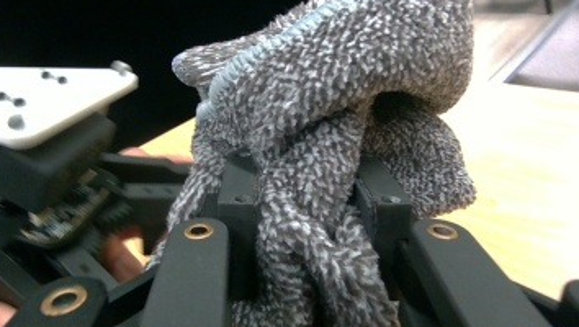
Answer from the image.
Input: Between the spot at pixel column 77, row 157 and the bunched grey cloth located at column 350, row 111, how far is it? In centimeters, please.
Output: 10.4 centimeters
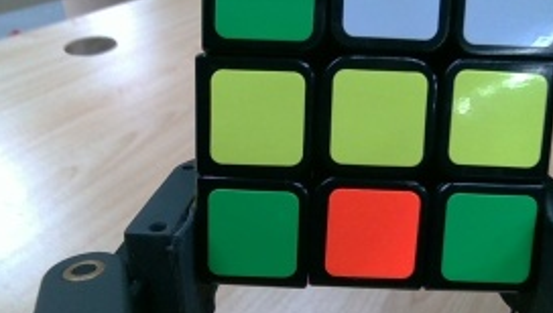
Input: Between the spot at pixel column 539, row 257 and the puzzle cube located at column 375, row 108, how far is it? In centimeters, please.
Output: 4.2 centimeters
